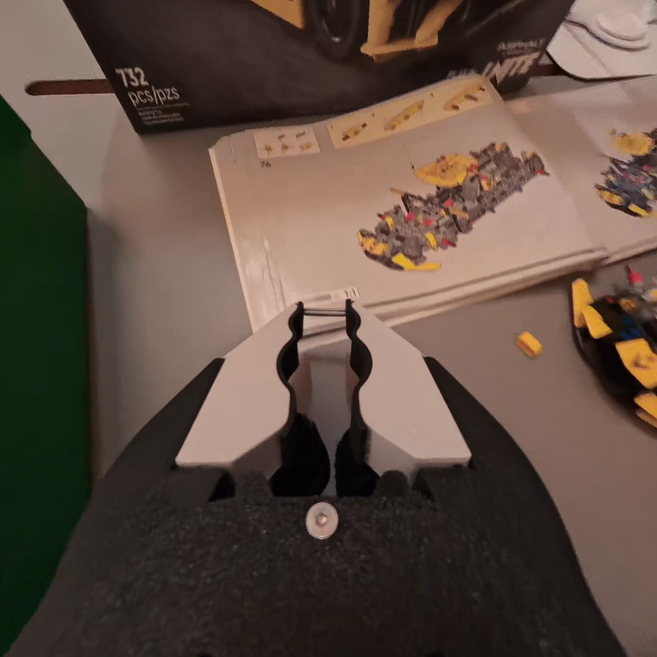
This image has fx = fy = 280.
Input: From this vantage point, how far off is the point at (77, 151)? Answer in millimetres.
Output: 222 millimetres.
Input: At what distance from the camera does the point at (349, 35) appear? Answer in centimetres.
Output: 20.9 centimetres.
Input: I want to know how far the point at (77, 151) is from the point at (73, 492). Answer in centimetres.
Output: 25.2 centimetres.
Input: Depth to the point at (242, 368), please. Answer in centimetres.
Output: 9.0 centimetres.
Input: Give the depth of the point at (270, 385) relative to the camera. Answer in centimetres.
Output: 8.3 centimetres.
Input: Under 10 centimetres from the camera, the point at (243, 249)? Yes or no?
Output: No.
